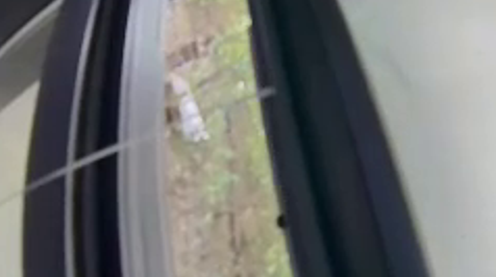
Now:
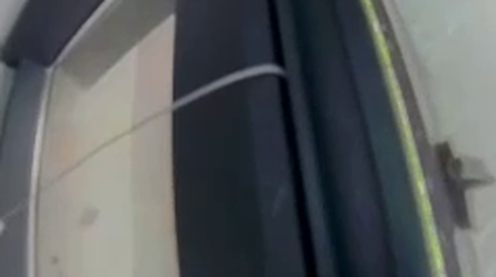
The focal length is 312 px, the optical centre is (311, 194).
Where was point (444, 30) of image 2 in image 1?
hidden
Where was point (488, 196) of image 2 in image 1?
hidden
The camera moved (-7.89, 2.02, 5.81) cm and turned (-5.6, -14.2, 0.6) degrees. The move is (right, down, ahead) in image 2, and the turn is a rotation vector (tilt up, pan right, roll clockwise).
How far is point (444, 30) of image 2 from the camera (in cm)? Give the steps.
Same point in image 1: hidden, so can't triangulate
Estimated depth: about 41.8 cm
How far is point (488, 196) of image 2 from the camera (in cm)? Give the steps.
Same point in image 1: hidden, so can't triangulate
Estimated depth: about 36.5 cm
